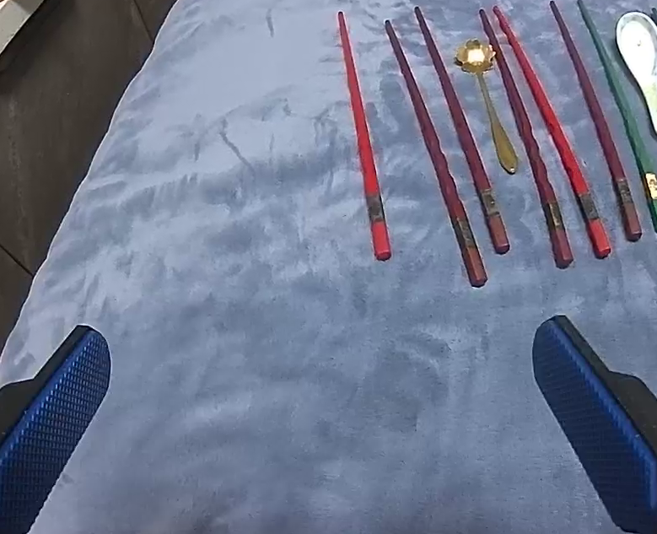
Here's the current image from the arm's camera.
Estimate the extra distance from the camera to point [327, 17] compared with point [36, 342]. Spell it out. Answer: Twelve centimetres.
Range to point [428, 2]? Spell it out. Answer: Thirty-nine centimetres.
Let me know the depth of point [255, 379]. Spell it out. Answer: Twenty-five centimetres.
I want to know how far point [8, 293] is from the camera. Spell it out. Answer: Fifty-two centimetres.
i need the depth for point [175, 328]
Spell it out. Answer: Twenty-seven centimetres.
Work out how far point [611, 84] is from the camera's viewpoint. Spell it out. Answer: Thirty-one centimetres.
